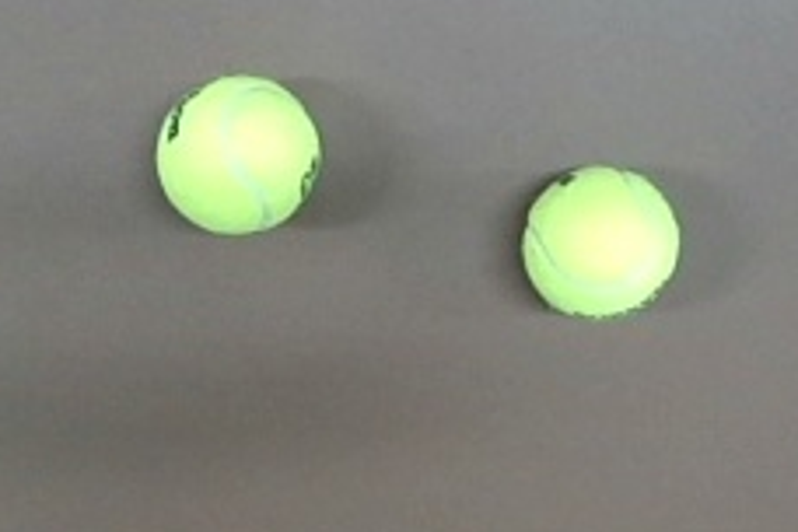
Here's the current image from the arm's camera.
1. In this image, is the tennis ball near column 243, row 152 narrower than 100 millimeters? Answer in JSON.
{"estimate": true}
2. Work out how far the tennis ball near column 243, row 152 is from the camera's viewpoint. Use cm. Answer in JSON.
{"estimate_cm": 54.8}
